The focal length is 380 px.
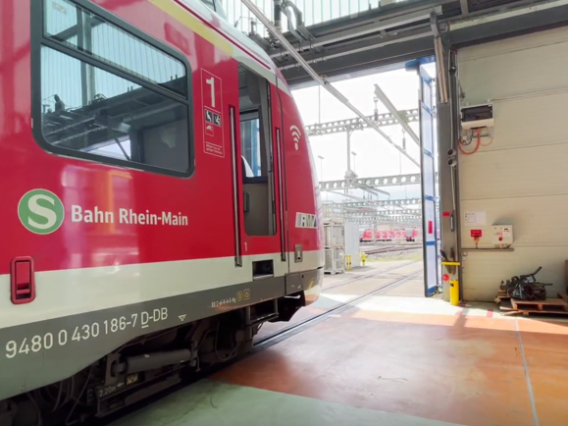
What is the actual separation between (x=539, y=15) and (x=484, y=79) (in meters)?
1.31

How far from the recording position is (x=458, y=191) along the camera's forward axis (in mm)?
7428

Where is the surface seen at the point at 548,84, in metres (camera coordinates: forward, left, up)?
(6.85, -4.88, 2.36)

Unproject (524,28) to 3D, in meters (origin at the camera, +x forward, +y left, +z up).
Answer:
(6.78, -4.36, 3.33)

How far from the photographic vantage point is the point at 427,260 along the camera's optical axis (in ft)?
26.3

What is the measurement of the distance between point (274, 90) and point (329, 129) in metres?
9.05

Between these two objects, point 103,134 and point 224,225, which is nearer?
point 103,134

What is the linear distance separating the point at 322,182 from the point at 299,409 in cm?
1513

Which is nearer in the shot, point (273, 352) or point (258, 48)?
point (258, 48)

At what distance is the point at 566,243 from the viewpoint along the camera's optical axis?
260 inches

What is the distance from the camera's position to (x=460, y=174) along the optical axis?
7.49 metres

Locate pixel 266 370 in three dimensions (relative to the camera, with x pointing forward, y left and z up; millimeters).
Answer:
(3796, 169, -1557)

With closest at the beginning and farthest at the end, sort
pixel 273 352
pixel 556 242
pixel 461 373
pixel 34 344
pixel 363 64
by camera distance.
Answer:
pixel 34 344, pixel 461 373, pixel 273 352, pixel 556 242, pixel 363 64

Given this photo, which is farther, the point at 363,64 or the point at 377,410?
the point at 363,64

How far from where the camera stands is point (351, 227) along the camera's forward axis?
14119 mm

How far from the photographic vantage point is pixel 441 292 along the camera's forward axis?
8.25m

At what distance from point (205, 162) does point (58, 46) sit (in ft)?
3.37

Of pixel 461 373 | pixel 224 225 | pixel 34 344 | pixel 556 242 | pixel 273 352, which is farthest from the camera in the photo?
pixel 556 242

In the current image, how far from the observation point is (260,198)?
3685 millimetres

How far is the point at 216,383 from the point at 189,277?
152cm

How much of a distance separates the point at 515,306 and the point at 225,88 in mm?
5820

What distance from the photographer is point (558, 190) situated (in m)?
6.67

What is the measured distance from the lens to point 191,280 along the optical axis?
2.48 m
